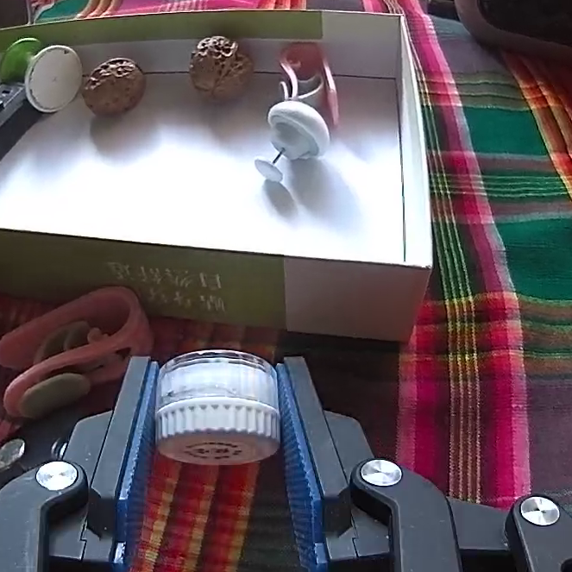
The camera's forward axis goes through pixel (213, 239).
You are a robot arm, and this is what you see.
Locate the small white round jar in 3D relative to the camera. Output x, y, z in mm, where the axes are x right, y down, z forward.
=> 0, 33, 101
